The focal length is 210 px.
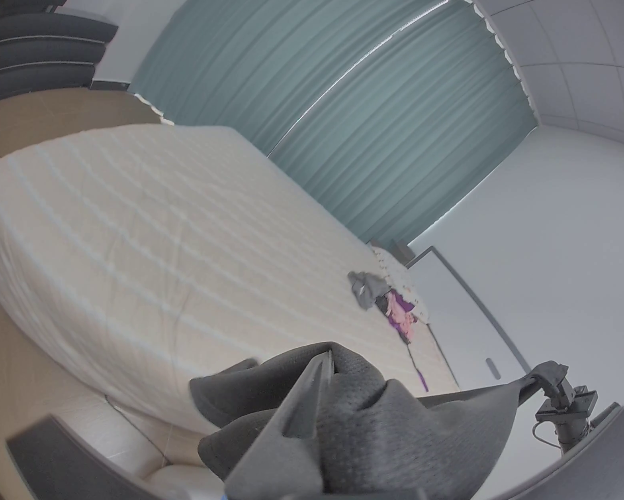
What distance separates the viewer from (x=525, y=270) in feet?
3.172

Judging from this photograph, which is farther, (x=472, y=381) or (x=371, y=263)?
(x=371, y=263)

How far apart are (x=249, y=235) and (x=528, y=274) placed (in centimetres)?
168.8

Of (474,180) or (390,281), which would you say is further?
(474,180)

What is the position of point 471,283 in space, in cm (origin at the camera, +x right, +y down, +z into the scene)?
(121.3, 26.1, 129.0)

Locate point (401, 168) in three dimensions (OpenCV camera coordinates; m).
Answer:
(0.831, -0.779, 1.747)

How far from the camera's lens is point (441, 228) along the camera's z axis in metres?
1.888

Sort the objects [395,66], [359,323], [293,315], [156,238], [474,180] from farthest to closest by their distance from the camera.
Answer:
[474,180] → [395,66] → [359,323] → [293,315] → [156,238]

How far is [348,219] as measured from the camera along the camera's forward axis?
203.8cm

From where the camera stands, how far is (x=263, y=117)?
1.557 meters

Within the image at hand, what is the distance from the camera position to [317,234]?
1100 millimetres

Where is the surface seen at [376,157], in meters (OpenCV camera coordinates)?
(0.568, -0.844, 1.713)

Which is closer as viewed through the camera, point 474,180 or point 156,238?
point 156,238

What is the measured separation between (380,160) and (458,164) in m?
0.864

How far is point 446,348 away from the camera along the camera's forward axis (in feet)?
3.811

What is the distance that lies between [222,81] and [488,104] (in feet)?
8.143

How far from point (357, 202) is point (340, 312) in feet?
4.742

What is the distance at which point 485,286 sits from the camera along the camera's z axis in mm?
1179

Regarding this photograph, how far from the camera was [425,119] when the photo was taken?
1.497 m

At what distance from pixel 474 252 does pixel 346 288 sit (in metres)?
1.321

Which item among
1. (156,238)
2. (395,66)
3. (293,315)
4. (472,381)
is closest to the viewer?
(156,238)

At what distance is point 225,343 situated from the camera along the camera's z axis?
0.357 m

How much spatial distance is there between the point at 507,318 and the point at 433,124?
67.61 inches
